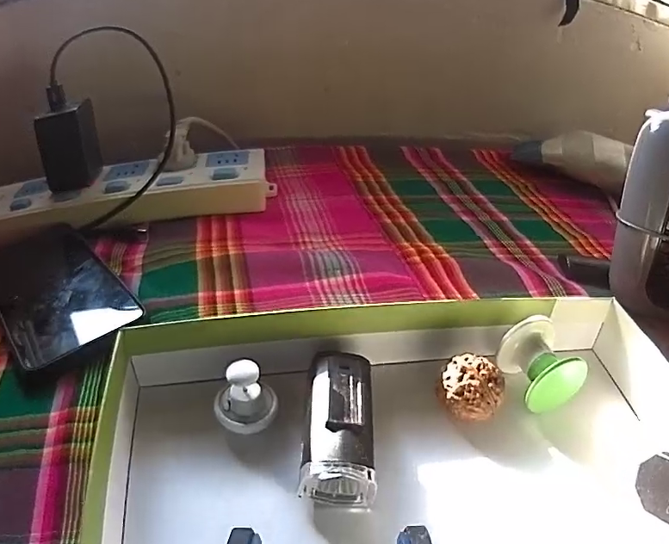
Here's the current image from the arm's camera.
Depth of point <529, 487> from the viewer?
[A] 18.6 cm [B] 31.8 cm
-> A
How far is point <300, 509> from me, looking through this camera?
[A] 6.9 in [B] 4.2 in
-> A
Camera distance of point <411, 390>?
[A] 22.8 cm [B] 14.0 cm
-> A
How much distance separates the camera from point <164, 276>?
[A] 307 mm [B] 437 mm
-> A
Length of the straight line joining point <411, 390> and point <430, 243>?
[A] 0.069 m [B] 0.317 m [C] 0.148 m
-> C
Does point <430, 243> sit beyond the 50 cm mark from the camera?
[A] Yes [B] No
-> B
